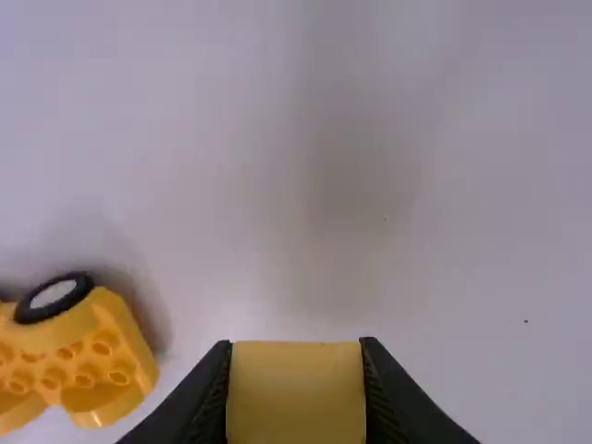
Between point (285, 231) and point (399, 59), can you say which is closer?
point (399, 59)

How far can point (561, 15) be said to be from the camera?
0.316 feet

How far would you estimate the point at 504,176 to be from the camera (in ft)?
0.388

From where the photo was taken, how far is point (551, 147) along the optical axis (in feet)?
0.370

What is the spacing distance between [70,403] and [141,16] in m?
0.146

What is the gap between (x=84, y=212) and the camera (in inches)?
5.26

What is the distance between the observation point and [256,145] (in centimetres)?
11.8

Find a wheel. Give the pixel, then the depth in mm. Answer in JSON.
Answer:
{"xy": [52, 296], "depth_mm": 140}

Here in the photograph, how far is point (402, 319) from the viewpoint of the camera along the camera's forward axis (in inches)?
5.89

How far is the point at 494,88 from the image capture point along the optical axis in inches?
4.16

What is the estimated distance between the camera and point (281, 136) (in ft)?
0.381

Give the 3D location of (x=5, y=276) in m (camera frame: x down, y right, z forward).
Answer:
(0.021, -0.122, 0.150)

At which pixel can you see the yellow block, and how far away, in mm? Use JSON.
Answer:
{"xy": [296, 347], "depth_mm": 89}

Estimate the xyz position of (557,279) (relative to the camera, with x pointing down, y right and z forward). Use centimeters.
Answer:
(2.0, 9.9, 13.6)

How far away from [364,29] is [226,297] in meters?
0.108

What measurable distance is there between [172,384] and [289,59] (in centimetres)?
15.7

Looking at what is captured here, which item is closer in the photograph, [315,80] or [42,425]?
[315,80]

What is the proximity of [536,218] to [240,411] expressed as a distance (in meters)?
0.114

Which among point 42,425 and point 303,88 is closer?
point 303,88
